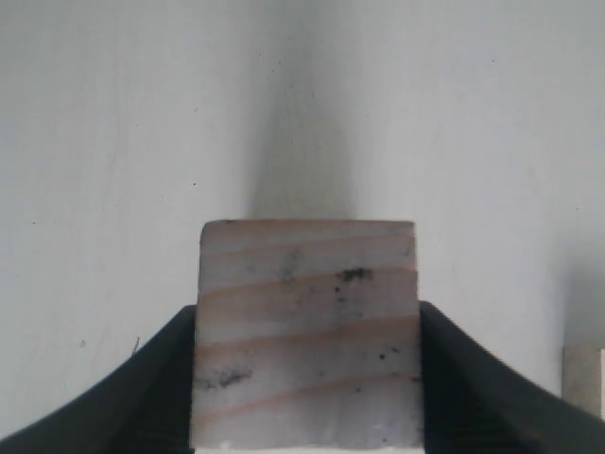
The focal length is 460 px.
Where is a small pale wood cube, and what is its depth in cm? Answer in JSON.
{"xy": [307, 333], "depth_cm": 9.8}
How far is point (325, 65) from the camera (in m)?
0.348
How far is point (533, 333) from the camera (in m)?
0.300
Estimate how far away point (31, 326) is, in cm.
29.5
